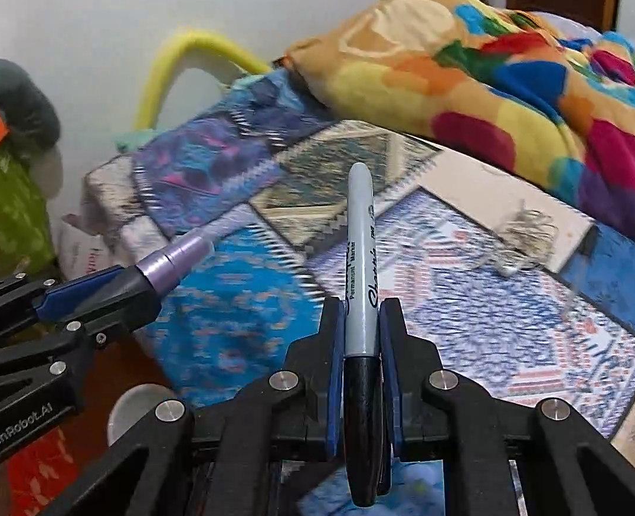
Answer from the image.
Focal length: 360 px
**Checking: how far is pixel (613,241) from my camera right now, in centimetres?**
30.3 centimetres from the camera.

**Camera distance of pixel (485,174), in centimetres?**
I'd say 40.8 centimetres.

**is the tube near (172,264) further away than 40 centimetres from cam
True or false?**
False

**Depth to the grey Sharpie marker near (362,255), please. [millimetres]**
Its depth is about 127 millimetres.

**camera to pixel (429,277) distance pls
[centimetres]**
About 33.8 centimetres from the camera.

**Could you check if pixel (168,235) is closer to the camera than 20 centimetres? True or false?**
False

